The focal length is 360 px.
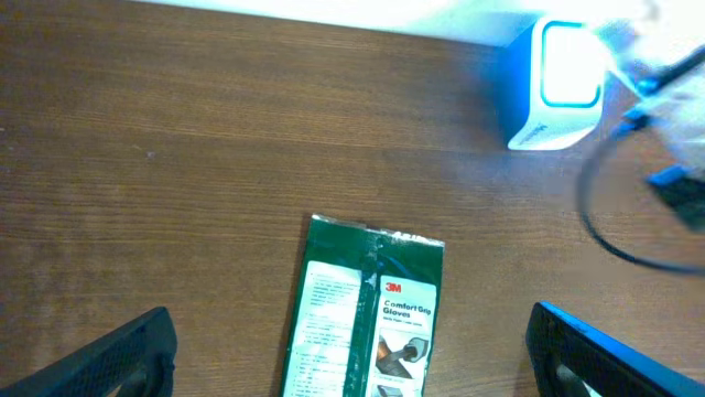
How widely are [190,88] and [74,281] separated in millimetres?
205

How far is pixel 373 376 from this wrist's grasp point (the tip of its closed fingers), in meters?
0.26

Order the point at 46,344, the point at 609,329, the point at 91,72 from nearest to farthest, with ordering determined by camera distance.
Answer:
the point at 46,344, the point at 91,72, the point at 609,329

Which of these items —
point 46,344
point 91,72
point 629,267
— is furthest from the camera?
point 629,267

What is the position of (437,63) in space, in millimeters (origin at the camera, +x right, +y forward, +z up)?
(102, 431, 164)

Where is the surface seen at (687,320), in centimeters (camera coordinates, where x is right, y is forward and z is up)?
(38.4, 40.8, -13.9)

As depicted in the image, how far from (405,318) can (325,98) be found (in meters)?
0.24

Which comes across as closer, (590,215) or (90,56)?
(90,56)

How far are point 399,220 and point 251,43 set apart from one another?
0.818ft

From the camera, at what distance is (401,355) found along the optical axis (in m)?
0.33

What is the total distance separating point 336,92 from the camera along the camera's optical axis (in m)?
0.39

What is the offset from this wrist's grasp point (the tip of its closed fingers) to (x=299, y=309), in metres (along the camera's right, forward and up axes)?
(-0.048, 0.227, -0.065)

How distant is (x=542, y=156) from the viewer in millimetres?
427

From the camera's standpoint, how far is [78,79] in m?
0.34

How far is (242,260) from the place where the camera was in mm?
331

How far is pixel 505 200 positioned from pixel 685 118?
0.17 meters

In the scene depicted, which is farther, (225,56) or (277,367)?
(225,56)

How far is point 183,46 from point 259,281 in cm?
25.7

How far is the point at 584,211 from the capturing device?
1.374 feet

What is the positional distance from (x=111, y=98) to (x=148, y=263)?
0.17m

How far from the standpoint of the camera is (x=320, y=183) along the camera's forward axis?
1.195ft

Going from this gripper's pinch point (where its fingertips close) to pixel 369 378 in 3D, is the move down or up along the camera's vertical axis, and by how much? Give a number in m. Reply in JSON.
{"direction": "down", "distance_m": 0.125}

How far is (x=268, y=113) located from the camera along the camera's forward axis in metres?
0.37

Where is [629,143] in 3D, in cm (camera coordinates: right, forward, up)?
(35.8, 45.9, 7.2)

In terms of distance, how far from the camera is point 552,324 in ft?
0.28

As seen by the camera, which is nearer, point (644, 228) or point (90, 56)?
point (90, 56)

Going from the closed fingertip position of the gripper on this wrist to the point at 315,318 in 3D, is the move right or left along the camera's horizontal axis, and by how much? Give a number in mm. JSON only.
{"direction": "left", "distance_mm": 34}
